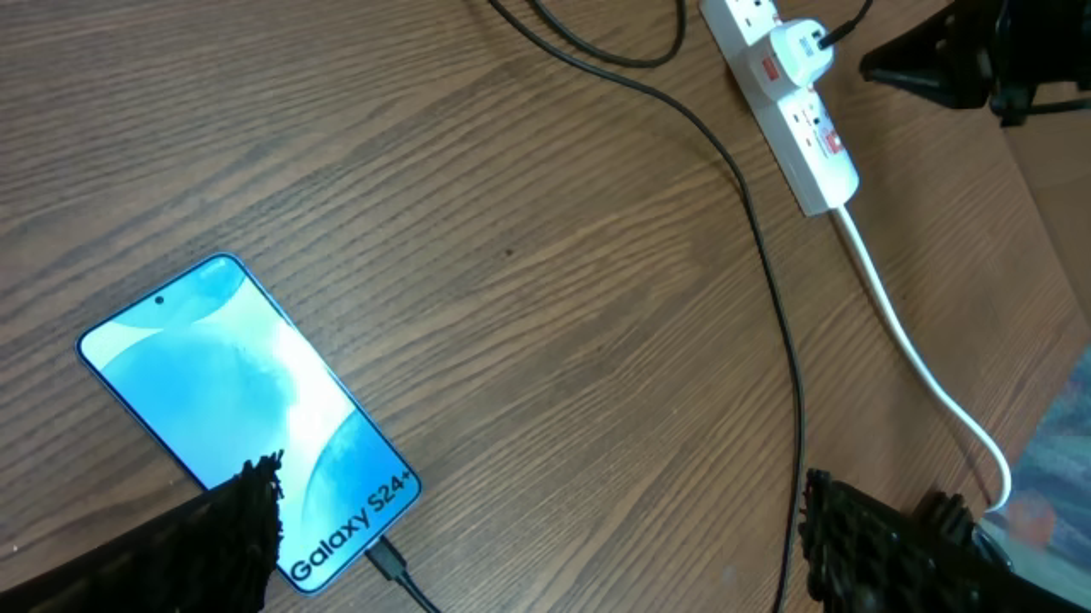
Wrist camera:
Can you estimate how long the phone is (cm)? No need to be exact. Leave out the unit. 16
Which is the far one, the phone or the socket? socket
